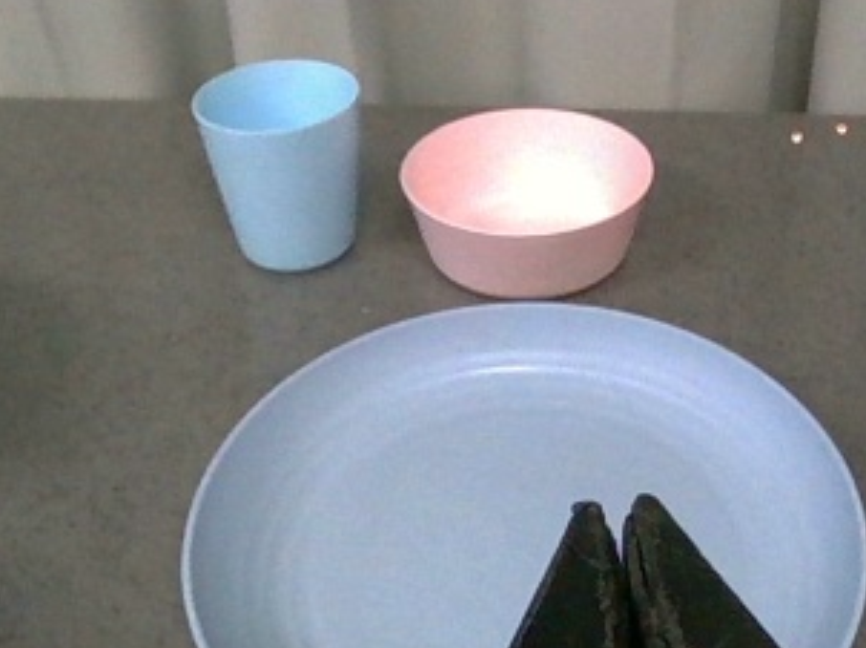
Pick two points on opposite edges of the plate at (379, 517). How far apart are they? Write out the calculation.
Actual span ≈ 22.4 cm
Edge pixels: (192, 632), (829, 439)
Span in pixels = sqrt((829 - 192)^2 + (632 - 439)^2) = 666 px
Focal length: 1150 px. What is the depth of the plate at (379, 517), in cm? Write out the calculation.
Distance from the camera = focal length * actual span / span in pixels = 1150 * 22.4 / 666 = 38.7 cm
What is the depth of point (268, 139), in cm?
50.7
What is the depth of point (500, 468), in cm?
43.3
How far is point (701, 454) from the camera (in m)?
0.435
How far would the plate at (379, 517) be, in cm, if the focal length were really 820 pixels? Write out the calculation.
Distance from the camera = focal length * actual span / span in pixels = 820 * 22.4 / 666 = 27.6 cm
